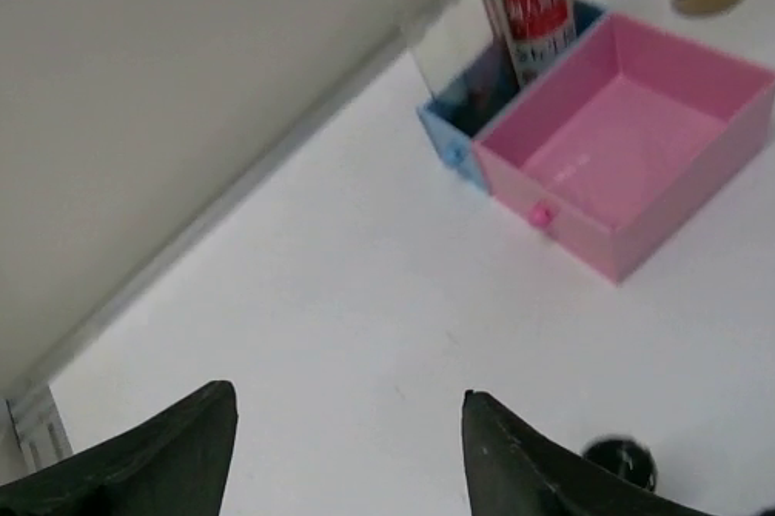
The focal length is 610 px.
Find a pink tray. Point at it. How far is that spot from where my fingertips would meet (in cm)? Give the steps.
Where the fingertips would meet: at (345, 398), depth ≈ 14.9 cm
Pink tray: at (644, 117), depth ≈ 52.1 cm
Ahead = object depth − fingertip depth = 52.1 − 14.9 = 37.2 cm
Right of the fingertips ≈ 24.4 cm
Down from the fingertips ≈ -20.1 cm
Straight-line distance = √(ahead² + right² + down²) = √(37.2² + 24.4² + (-20.1)²) = 48.8 cm
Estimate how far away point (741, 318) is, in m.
0.426
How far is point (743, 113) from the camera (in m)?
0.423
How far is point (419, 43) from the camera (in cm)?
51.1
